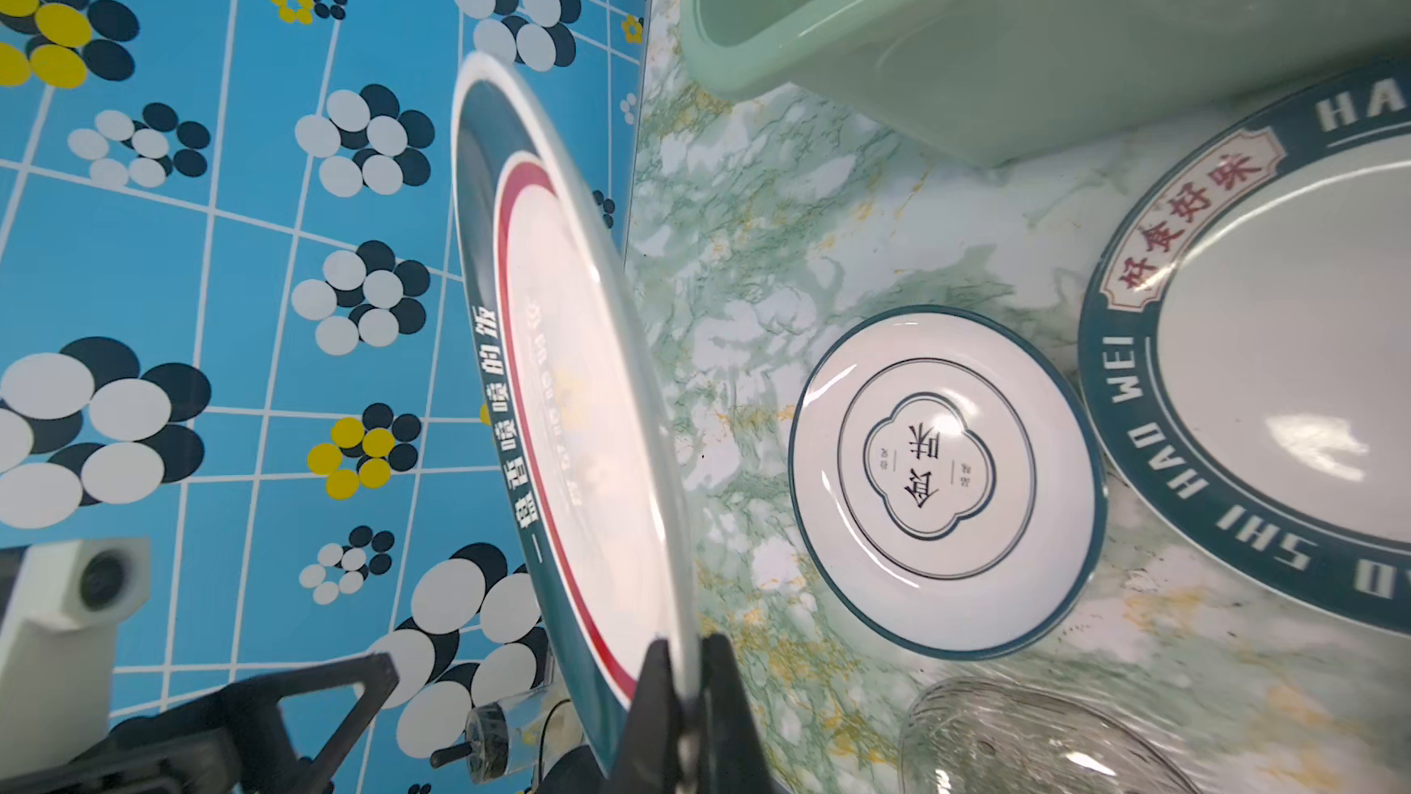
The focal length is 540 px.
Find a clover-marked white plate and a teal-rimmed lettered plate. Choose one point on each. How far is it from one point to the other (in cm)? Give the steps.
Clover-marked white plate: at (944, 454), depth ~ 31.2 cm
Teal-rimmed lettered plate: at (1246, 346), depth ~ 21.9 cm
Offset in the image plane ~ 9.5 cm
Depth offset = 31.2 - 21.9 = 9.3 cm
Total distance = sqrt(offset in the image plane**2 + depth offset**2) = sqrt(9.5**2 + 9.3**2) = 13.3 cm
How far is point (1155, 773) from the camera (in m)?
0.231
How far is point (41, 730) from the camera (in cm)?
20.0
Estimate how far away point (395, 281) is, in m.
0.552
